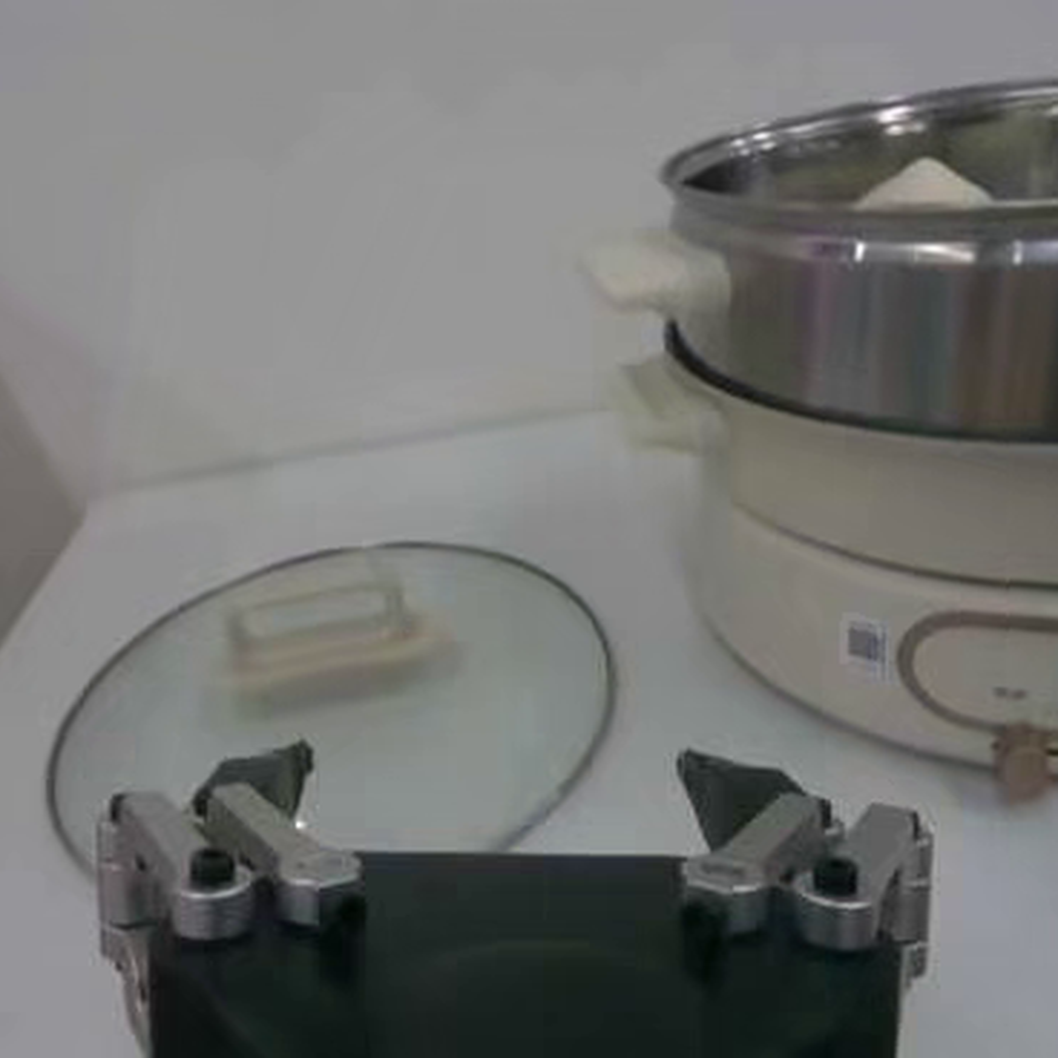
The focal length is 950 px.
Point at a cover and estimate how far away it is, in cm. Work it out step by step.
Pixel: (334, 694)
Edges: (62, 720), (613, 685)
Span in pixels = sqrt((613 - 62)^2 + (720 - 685)^2) = 552 px
Physical span ≈ 28.2 cm
Depth = focal length * physical span / span in pixels = 950 * 28.2 / 552 = 48.5 cm
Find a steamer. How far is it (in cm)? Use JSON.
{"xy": [1033, 320], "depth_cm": 27.8}
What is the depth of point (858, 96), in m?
0.634
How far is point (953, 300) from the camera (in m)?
0.286
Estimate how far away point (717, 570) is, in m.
0.439
